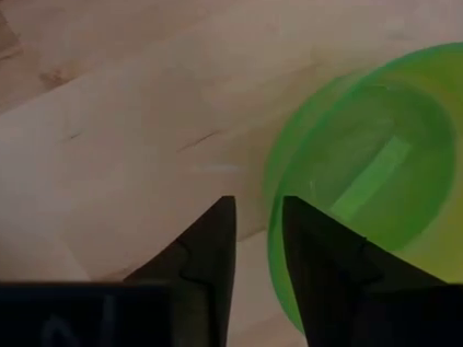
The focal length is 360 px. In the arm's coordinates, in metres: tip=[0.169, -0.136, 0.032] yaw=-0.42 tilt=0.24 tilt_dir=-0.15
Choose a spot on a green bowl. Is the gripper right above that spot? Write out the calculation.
Green bowl: pixel (427, 149)
Where the gripper would land: (228, 165)
Gap right in the image ≈ 0.087 m
Gap up in the image ≈ 0.006 m
Image right, in the arm's axes = (cos(yaw), sin(yaw)) = (cos(-0.42), sin(-0.42)) = (0.913, -0.408)
Image up, in the arm's axes = (-sin(yaw), cos(yaw)) = (0.408, 0.913)
Move = gap right * image right + gap up * image up = 0.087 * (0.913, -0.408) + 0.006 * (0.408, 0.913) = (0.082, -0.030) m
Target = tip + move = (0.169, -0.136) + (0.082, -0.030) = (0.251, -0.166) m
Length of the move = sqrt(0.082^2 + (-0.030)^2) = 0.087 m
Lined up (within 0.02 m)? 0.087 >= 0.02, so no
